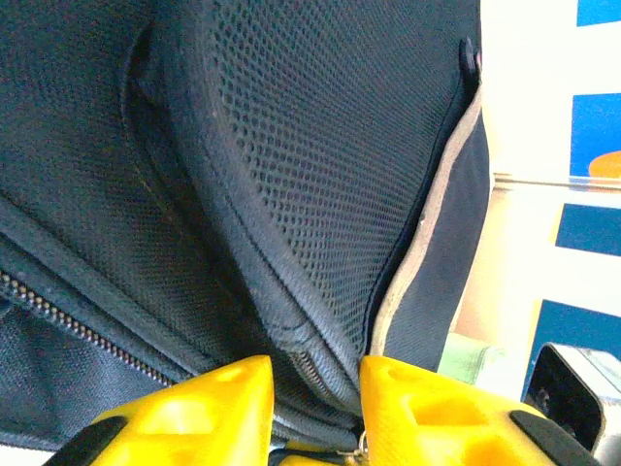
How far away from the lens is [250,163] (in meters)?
0.074

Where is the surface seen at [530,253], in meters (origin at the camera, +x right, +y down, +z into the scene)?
(0.447, 0.044, 0.772)

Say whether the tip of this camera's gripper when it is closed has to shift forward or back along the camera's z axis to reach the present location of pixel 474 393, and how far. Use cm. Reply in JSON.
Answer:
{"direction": "back", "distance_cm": 2.3}

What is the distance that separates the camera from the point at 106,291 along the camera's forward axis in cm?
7.4

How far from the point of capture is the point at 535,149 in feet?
2.336

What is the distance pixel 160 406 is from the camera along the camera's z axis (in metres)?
0.067

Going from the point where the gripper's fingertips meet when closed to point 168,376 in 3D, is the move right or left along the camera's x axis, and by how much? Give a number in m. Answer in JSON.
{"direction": "left", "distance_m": 0.034}

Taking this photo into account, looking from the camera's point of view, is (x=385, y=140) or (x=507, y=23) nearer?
(x=385, y=140)

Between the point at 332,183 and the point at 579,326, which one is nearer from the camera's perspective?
the point at 332,183

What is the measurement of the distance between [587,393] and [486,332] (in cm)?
70.9

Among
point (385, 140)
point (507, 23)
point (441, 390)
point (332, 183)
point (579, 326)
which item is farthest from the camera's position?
point (579, 326)

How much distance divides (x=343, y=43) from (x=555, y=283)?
798 millimetres

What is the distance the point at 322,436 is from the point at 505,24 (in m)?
0.565

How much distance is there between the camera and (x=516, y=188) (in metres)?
0.822

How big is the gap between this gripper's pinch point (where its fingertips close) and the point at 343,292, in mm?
21

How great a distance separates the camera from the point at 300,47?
86 mm

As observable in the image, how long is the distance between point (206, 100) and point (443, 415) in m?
0.073

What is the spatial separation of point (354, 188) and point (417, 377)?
0.166 feet

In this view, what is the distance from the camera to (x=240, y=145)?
2.84 inches

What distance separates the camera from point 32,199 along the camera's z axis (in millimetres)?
67

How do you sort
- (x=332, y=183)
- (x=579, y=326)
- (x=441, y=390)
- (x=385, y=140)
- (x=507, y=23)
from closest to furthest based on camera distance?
(x=441, y=390) < (x=332, y=183) < (x=385, y=140) < (x=507, y=23) < (x=579, y=326)

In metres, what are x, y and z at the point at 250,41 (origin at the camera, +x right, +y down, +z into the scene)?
(-0.012, -0.037, 0.074)

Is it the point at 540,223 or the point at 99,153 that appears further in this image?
the point at 540,223

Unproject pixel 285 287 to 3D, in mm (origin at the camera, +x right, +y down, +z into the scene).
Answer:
(-5, 12, 80)

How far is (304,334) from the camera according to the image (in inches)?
3.34

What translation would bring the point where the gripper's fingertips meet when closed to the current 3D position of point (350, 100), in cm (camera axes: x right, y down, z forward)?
(0.9, -7.1, 1.2)

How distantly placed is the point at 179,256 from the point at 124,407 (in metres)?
0.033
